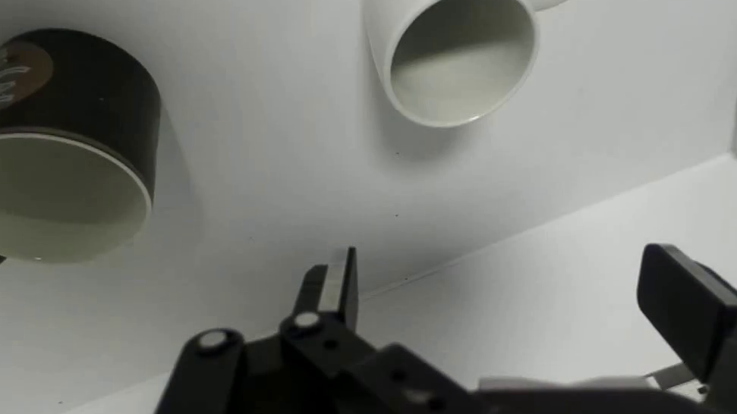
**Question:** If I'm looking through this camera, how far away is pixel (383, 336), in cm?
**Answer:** 51.1

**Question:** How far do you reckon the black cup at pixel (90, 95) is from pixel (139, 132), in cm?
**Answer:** 2.8

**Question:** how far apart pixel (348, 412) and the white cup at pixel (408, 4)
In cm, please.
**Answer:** 16.5

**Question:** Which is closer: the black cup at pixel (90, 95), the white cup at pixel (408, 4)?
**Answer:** white cup

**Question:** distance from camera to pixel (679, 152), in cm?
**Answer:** 46.6

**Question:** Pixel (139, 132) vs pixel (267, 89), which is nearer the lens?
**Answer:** pixel (139, 132)

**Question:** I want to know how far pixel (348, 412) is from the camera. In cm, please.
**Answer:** 9.5

